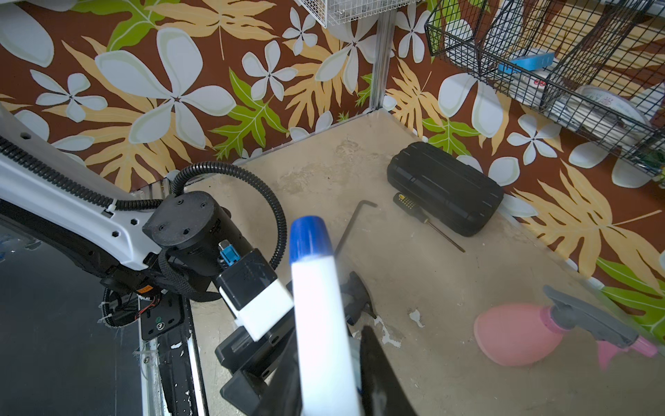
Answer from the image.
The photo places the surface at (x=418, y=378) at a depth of 39 cm.
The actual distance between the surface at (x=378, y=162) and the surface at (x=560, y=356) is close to 52 cm.
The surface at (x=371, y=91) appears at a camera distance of 83 cm.
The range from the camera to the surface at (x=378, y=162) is 68 cm.
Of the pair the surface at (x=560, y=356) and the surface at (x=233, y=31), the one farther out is the surface at (x=233, y=31).
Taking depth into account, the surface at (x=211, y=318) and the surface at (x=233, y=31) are 57 cm apart.
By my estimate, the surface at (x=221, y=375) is 40 cm from the camera.
